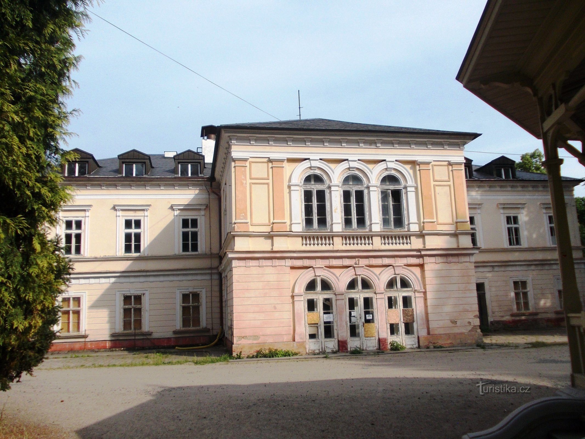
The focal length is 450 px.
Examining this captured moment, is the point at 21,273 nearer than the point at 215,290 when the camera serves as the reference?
Yes

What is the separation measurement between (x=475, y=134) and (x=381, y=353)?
8961mm

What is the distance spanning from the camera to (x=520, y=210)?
23688mm

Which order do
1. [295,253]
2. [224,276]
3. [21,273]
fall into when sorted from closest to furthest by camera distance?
[21,273], [295,253], [224,276]

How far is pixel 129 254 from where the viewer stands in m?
20.7

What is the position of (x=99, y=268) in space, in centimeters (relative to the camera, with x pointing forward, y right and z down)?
(2036, -865, 221)

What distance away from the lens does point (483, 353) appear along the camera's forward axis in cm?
1435

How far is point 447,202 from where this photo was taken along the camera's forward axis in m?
17.0

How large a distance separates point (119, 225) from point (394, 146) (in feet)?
41.9

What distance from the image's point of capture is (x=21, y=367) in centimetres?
636

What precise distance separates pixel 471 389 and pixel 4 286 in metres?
7.37

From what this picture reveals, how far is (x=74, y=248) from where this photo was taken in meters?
20.6

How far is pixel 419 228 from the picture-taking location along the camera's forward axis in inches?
653

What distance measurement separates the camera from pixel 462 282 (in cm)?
1641

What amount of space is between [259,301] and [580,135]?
35.7ft

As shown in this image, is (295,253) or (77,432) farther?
(295,253)

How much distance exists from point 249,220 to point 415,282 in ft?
20.6

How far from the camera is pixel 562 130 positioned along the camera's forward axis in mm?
6113

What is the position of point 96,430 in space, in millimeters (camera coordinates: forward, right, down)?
(6629, -2864, 3074)

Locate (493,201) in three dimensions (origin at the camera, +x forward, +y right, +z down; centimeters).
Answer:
(2353, 1040, -92)

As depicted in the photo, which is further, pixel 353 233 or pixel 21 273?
pixel 353 233

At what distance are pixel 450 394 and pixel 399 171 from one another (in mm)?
10511

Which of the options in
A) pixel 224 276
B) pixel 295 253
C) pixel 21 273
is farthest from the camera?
pixel 224 276
